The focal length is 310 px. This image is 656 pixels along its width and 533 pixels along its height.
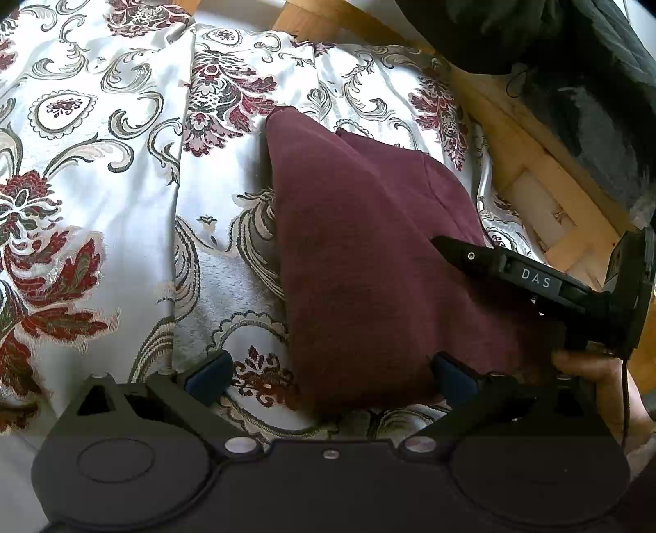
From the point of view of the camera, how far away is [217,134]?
0.240m

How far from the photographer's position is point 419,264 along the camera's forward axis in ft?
0.592

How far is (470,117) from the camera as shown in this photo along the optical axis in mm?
504

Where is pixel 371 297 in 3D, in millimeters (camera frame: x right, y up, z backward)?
(20, -7, -154)

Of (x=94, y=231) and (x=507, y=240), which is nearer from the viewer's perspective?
(x=94, y=231)

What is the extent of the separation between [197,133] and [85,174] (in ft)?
0.357

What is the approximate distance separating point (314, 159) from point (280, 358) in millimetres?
132

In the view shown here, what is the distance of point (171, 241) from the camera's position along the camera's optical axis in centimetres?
15.8

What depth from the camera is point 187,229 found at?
0.174 metres

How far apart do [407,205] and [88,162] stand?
255 mm

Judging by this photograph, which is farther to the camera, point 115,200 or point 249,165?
point 249,165

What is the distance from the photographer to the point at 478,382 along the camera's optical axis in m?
0.095

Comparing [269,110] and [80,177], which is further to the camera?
[269,110]

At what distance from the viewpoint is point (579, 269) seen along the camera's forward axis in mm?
388

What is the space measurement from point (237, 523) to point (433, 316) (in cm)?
15.5

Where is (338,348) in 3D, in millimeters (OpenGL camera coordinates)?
(3, -32, -147)

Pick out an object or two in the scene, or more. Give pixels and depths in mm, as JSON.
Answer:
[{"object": "floral satin bedspread", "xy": [102, 184], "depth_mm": 156}]

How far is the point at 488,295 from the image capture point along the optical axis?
0.198 metres
